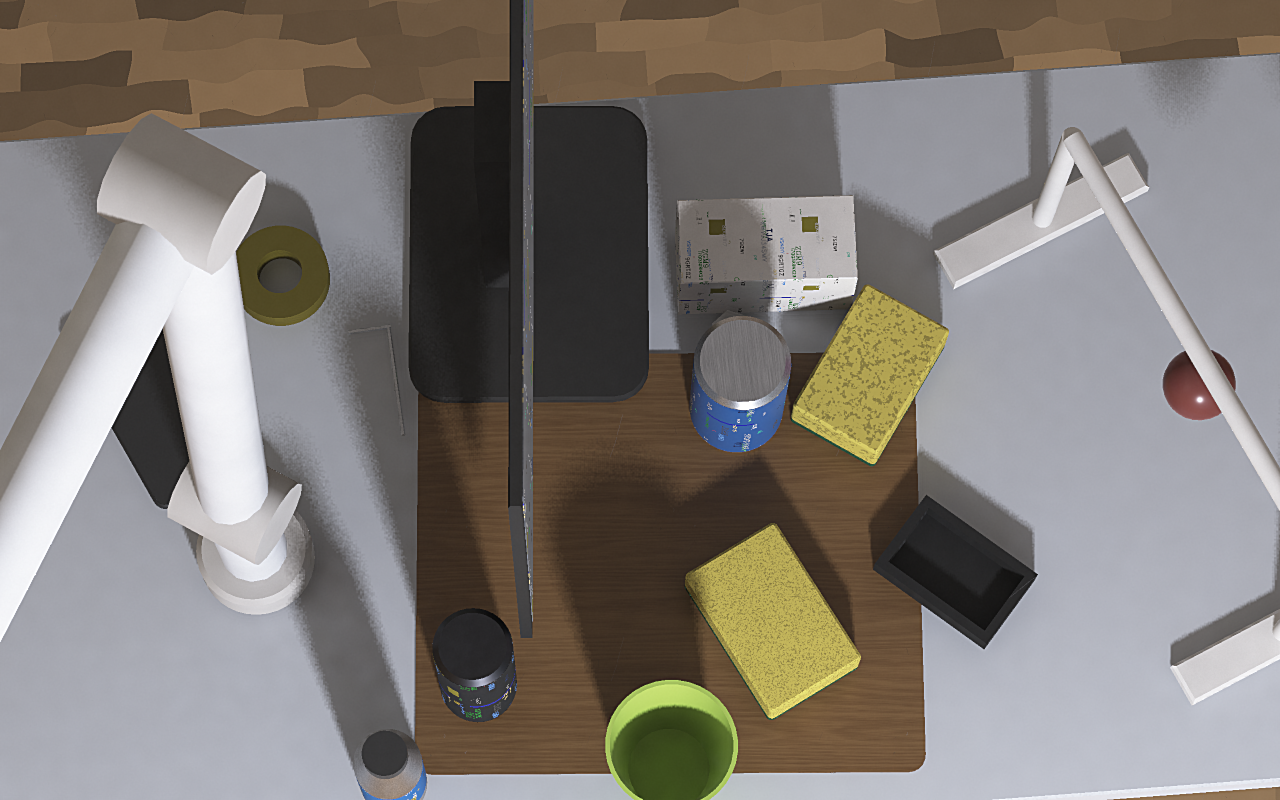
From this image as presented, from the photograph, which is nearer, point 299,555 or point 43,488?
point 43,488

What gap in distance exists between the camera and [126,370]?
189.6 cm

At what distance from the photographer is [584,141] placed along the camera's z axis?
2621 millimetres

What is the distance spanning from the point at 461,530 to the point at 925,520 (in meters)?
0.325

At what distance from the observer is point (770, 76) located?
3574mm

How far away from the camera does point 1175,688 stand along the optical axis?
253.2 centimetres

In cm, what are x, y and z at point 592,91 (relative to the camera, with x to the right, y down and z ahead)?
(-4.6, -30.1, 356.8)

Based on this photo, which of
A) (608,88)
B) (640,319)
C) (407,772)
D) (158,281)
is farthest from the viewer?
(608,88)

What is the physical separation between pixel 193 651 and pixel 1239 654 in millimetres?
724

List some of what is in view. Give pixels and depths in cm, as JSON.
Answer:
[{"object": "box", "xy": [765, 254], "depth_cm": 253.4}, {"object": "bottle", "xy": [390, 767], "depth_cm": 238.8}]

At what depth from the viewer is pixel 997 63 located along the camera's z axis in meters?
3.580

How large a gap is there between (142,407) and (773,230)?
0.461m

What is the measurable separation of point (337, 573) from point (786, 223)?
15.62 inches

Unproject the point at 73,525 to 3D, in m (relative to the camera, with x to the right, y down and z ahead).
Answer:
(-0.396, 0.088, 2.553)

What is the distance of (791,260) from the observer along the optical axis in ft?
8.312

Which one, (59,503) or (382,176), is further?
(382,176)

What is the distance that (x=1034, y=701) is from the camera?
2528 mm

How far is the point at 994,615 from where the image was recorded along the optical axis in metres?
2.539
